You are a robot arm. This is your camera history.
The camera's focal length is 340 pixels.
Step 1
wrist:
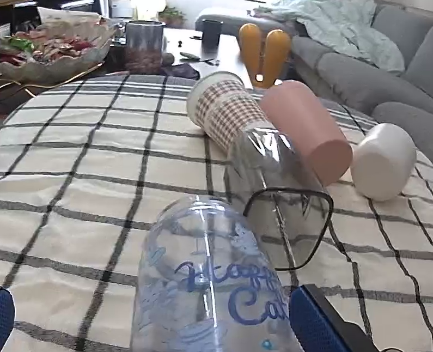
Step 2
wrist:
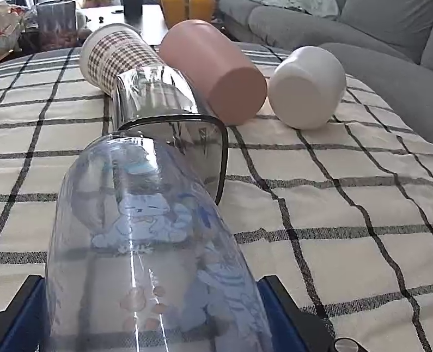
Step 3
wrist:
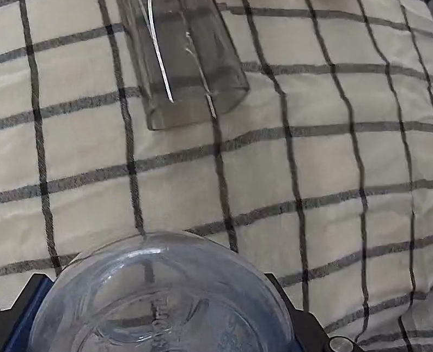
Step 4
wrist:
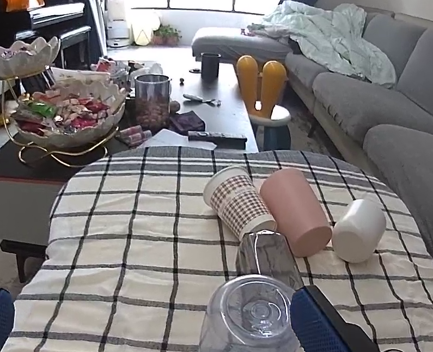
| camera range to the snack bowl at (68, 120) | 28 inches. |
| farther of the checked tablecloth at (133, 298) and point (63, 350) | The checked tablecloth at (133, 298). |
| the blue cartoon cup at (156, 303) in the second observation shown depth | 3 inches. |
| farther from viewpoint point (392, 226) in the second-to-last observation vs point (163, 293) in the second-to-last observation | Point (392, 226) in the second-to-last observation. |
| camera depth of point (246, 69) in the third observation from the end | 10 inches. |
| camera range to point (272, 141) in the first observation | 9 inches. |
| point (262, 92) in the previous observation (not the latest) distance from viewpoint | 9 inches. |
